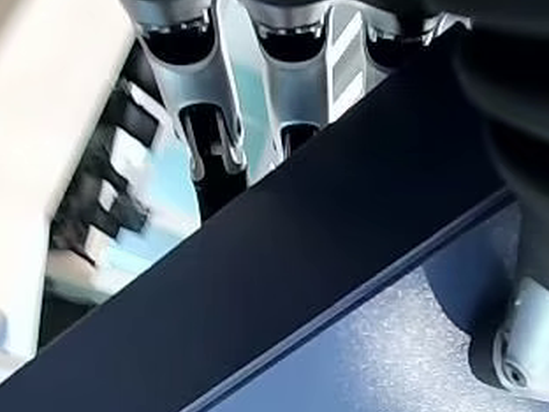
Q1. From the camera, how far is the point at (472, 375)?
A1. 4.0 inches

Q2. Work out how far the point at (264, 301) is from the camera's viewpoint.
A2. 3.8 inches

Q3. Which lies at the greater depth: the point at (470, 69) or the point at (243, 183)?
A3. The point at (243, 183)

